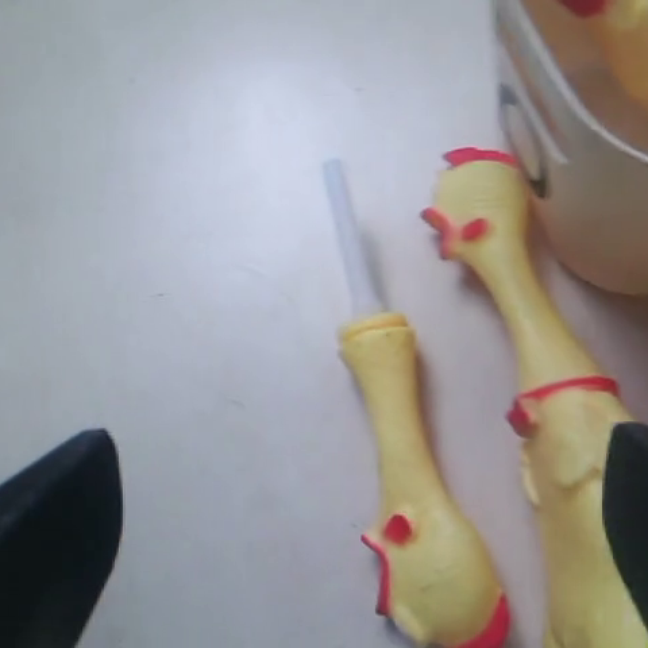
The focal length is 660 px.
Prompt: Sideways move to line up with the large chicken at (x=540, y=351), please. Tell me briefly.
Response: Roughly 8.0 cm to the right.

Prompt: Need to align with the small chicken at (x=419, y=500): what's my horizontal and vertical correction? Tell me briefly.
Response: Roughly 2.6 cm to the right and 11.8 cm down.

Prompt: Compute the distance along the gripper's forward axis from the finger tips to the pale tube at (x=353, y=236). Tell me briefly.
Response: 27.5 cm along the approach axis.

Prompt: How far to go forward till I'm level with the small chicken at (x=419, y=500)? Tell me briefly.
Response: The small chicken at (x=419, y=500) is 14.9 cm ahead.

Prompt: how much do we shift the wrist sideways to center the fingers on the pale tube at (x=353, y=236)
Tell me briefly.
Response: 0.4 cm to the left, approximately.

